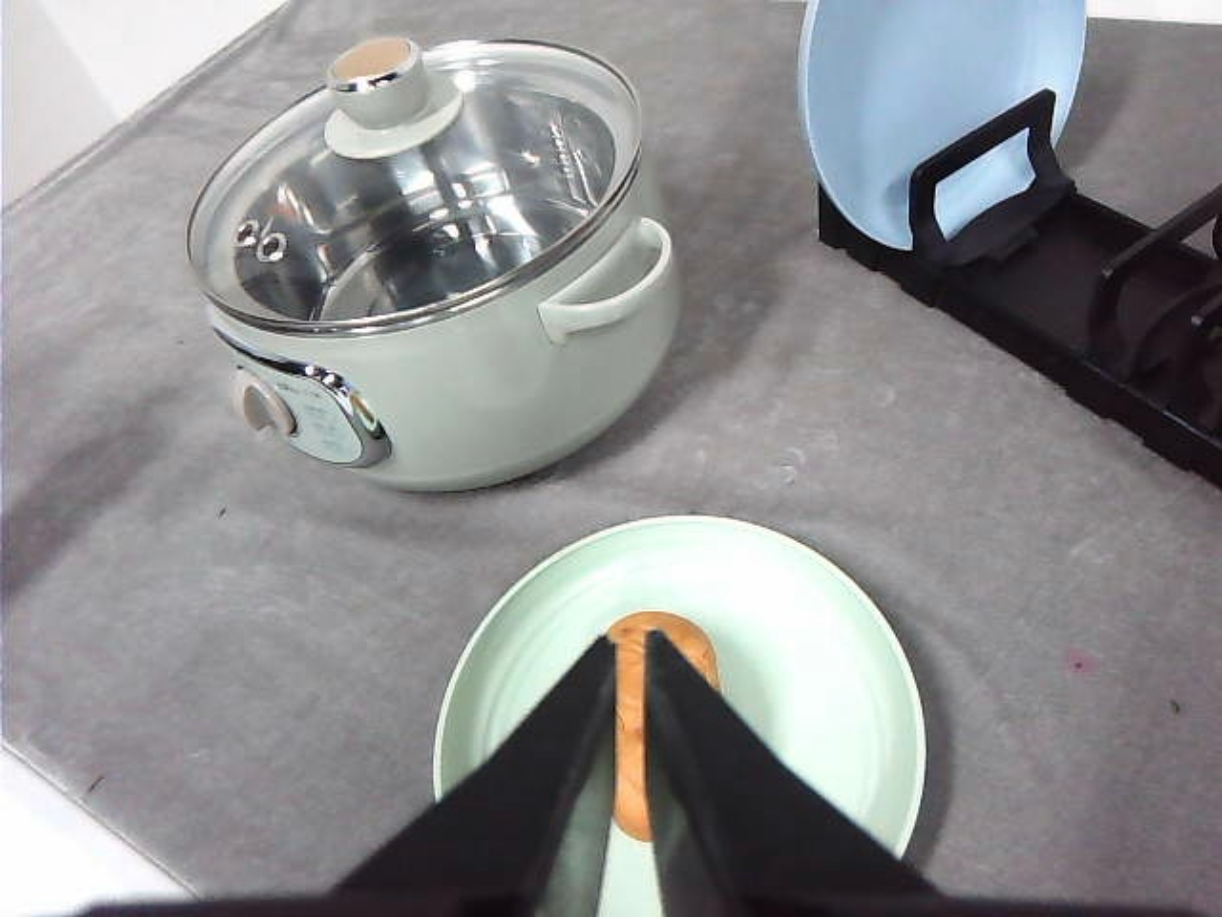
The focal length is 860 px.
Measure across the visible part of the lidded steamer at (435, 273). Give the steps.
Real span ~ 22.4 cm
Edge pixels: (381, 38), (485, 485)
Span in the image = sqrt((485 - 381)**2 + (485 - 38)**2) = 459 px
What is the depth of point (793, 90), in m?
0.68
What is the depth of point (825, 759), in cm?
35.1
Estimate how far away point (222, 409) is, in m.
0.56
